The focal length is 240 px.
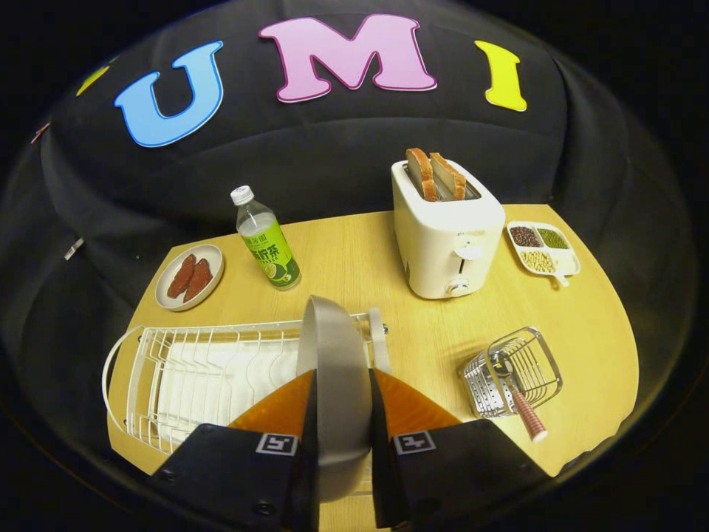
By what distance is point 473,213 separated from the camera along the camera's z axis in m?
0.249

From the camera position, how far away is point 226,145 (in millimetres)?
419

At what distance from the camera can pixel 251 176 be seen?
494mm

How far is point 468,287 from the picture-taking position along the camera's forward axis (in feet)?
1.066

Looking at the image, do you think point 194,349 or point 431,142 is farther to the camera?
point 431,142

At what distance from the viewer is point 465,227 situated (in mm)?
244

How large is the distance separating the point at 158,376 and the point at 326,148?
24.63 inches

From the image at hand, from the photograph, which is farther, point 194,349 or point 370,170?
point 370,170

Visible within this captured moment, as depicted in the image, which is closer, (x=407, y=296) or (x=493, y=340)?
(x=493, y=340)

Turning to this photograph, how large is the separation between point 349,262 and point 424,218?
211 millimetres

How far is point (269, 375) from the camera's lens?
0.936 ft

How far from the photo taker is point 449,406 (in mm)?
232

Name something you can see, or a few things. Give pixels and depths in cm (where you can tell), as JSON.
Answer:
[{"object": "desk", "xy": [590, 340]}, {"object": "plate", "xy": [339, 369]}, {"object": "bottle", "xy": [266, 240], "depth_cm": 32.2}, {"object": "wire basket", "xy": [521, 369]}, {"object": "toaster", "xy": [446, 236], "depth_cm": 25.3}, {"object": "dish rack", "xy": [191, 377], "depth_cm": 28.3}]

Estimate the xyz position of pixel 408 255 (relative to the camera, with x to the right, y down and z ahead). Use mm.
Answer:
(80, -18, 349)

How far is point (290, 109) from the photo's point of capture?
386 millimetres

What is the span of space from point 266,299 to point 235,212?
0.324 metres

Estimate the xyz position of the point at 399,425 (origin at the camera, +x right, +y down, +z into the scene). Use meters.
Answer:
(0.019, 0.073, 0.076)

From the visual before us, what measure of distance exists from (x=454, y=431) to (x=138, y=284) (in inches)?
40.69
